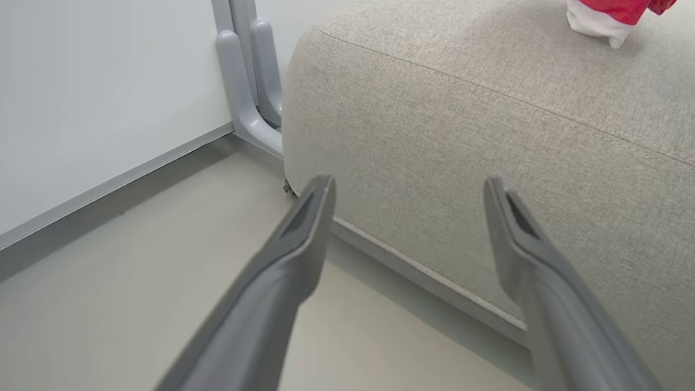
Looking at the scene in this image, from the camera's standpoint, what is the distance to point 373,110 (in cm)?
35.0

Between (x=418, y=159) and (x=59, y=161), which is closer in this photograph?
(x=418, y=159)

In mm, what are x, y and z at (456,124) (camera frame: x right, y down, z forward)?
(93, -61, 307)

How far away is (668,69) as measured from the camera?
27.1cm

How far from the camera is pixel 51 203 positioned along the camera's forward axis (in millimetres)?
526

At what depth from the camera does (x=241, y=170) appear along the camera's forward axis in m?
0.71

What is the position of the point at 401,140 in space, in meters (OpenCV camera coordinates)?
(0.051, -0.052, 0.340)

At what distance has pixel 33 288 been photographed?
20.86 inches

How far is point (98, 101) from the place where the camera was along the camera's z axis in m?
0.51

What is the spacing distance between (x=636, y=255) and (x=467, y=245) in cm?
13.9

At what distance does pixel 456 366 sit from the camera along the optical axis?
452mm

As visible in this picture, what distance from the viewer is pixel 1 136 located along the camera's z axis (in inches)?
17.61

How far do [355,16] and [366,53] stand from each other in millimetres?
60

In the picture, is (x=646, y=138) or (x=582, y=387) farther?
(x=646, y=138)

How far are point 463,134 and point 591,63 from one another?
126 mm

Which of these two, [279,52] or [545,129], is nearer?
[545,129]

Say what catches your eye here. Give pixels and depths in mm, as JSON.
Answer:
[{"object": "seat", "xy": [559, 158], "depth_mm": 267}]

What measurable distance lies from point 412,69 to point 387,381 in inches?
13.80
